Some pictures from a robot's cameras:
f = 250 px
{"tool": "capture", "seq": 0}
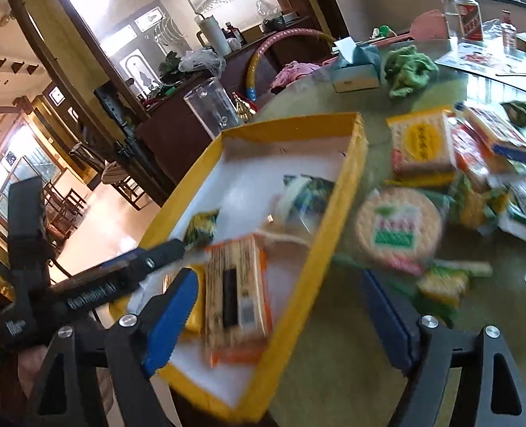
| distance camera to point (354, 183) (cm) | 21.8 |
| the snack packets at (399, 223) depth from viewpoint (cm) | 17.4 |
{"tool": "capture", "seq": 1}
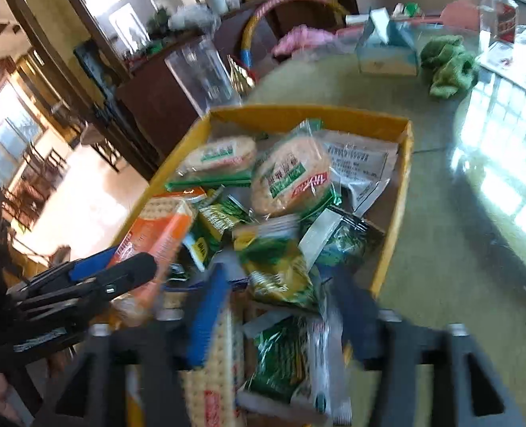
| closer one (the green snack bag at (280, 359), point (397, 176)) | green snack bag at (280, 359) |
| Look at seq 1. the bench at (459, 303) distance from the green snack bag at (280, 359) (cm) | 15.1 |
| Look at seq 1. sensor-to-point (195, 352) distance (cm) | 6.9 |
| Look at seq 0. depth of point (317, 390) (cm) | 16.4 |
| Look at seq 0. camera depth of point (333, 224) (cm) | 18.8 |
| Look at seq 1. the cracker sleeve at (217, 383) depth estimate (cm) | 11.6 |
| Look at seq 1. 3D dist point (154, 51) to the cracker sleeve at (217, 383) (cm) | 119.5 |
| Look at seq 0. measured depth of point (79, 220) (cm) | 360.5 |
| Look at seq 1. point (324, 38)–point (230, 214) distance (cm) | 47.0 |
